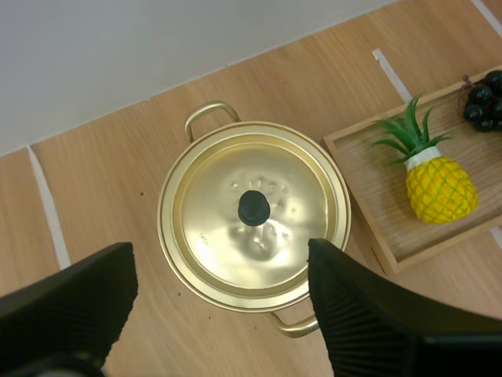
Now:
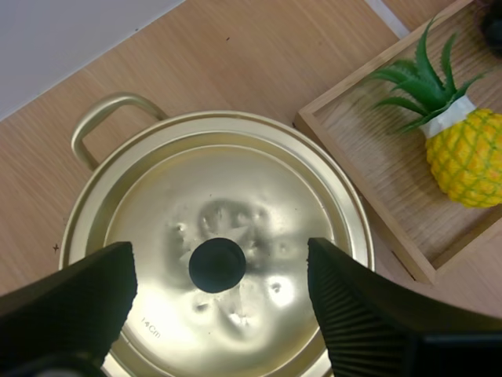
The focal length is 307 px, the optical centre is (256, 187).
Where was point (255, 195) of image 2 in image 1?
[284, 177]
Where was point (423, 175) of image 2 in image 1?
[403, 199]
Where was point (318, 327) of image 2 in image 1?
[305, 265]
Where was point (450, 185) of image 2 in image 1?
[416, 204]
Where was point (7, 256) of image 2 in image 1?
[111, 192]
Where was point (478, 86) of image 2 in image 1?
[456, 146]
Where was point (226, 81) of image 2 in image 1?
[278, 109]
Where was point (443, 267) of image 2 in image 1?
[403, 262]
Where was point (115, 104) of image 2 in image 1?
[215, 107]
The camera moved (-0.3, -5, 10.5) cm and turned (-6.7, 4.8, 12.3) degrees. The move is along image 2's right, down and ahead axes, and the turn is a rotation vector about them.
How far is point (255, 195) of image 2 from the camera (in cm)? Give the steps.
Same point in image 1: (284, 177)
Lens distortion: small
With the camera's turn undone = (284, 177) rotated by (6.7, -4.8, -12.3) degrees = (252, 138)
Disparity in y = 138 - 195 = -57 px
Pixels from centre = 138 - 187 = -49 px
Depth = (focal length * move down - pixels from centre * move ahead) / disparity = (307 * (-5) - (-49) * 10.5) / (-57) = (-1535 - (-514.5)) / (-57) = -1020.5 / (-57) = 17.9 cm
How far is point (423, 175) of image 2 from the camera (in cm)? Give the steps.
Same point in image 1: (403, 199)
Lens distortion: small
With the camera's turn undone = (403, 199) rotated by (6.7, -4.8, -12.3) degrees = (369, 135)
Disparity in x = 369 - 423 = -54 px
Pixels from centre = 369 - 256 = 113 px
Depth = (focal length * move right - pixels from centre * move ahead) / disparity = (307 * (-0.3) - 113 * 10.5) / (-54) = (-92.1 - 1186.5) / (-54) = -1278.6 / (-54) = 23.7 cm
